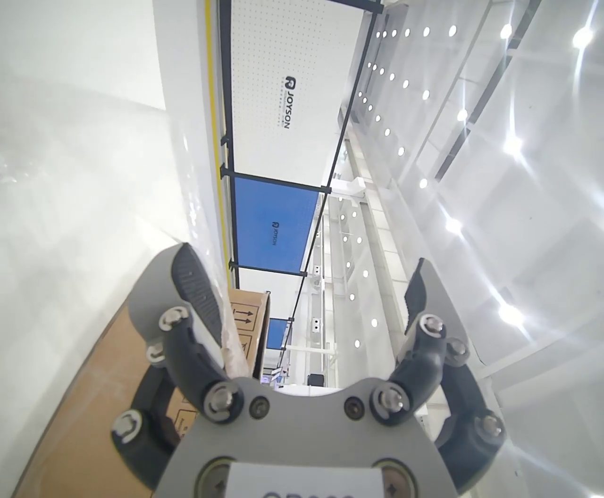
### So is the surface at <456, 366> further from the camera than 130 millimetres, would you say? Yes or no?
no

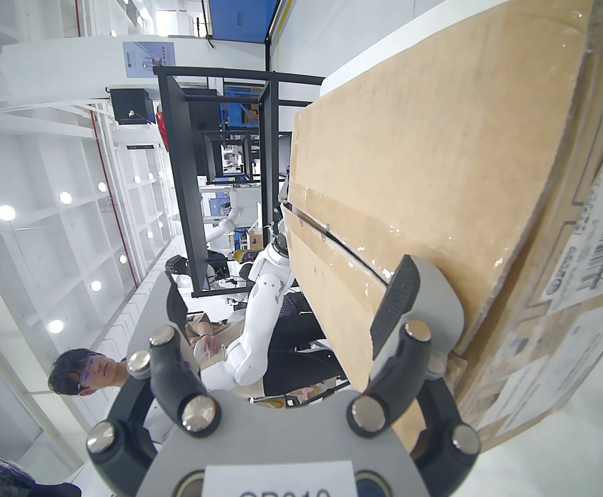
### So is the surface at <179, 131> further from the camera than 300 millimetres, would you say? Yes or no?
yes

